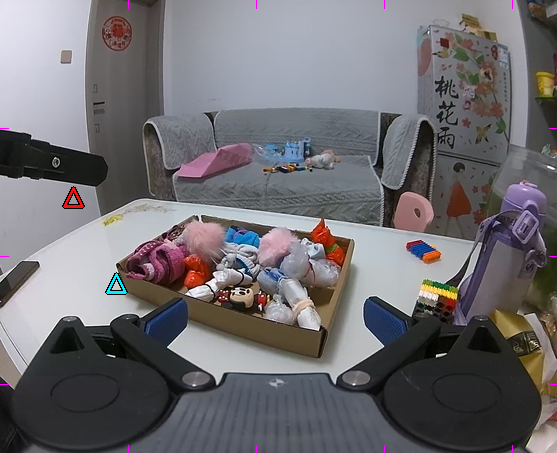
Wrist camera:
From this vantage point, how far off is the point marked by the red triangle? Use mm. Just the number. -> 1377
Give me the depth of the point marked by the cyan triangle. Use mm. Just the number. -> 408
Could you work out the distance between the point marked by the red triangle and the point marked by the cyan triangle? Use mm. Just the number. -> 1446
